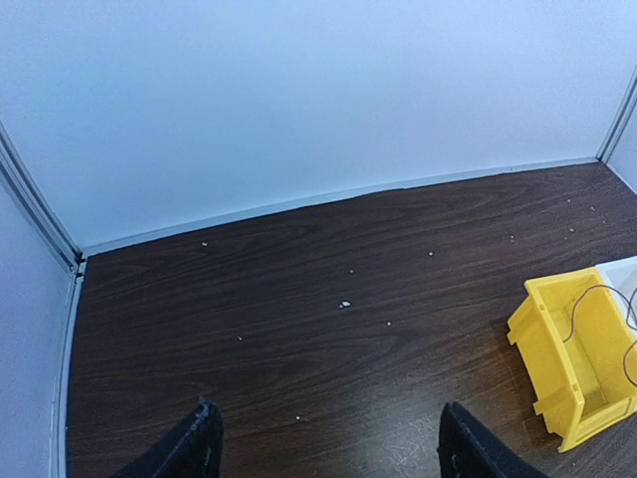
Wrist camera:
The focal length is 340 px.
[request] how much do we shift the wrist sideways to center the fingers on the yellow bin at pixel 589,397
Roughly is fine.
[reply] 31 centimeters to the right.
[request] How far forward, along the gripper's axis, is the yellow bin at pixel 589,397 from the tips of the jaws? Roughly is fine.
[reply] 13 centimeters.
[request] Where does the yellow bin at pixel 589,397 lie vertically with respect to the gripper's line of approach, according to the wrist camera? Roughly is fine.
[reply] 19 centimeters down.
